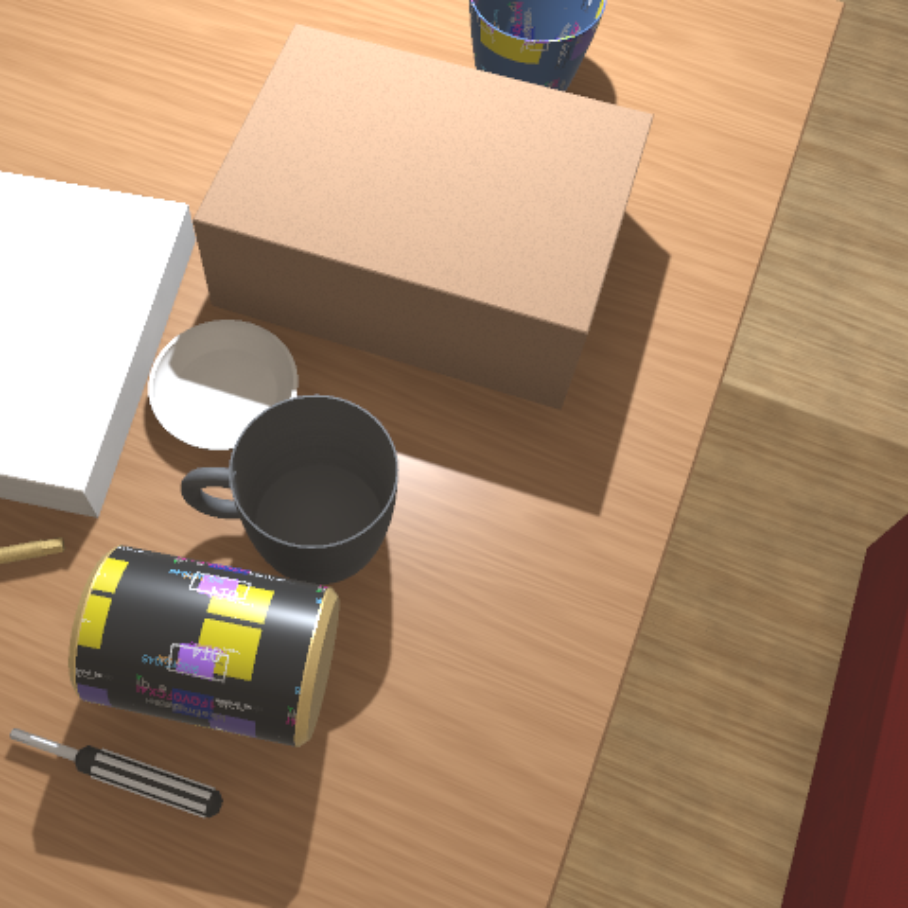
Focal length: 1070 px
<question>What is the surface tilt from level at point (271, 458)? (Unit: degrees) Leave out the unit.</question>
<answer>83</answer>
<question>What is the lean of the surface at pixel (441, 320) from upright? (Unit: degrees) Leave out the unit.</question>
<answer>0</answer>
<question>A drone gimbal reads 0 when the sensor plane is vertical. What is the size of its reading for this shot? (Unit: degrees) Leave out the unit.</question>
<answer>63</answer>
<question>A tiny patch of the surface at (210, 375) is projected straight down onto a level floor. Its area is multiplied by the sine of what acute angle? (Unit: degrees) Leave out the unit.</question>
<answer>90</answer>
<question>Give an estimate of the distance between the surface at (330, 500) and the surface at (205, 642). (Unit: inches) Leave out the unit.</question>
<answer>5</answer>
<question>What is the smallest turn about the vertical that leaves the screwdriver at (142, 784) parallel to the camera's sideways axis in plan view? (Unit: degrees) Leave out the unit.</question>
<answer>16</answer>
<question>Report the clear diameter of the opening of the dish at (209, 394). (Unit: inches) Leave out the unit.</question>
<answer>3</answer>
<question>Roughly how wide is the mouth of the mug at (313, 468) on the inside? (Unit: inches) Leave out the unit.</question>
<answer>3</answer>
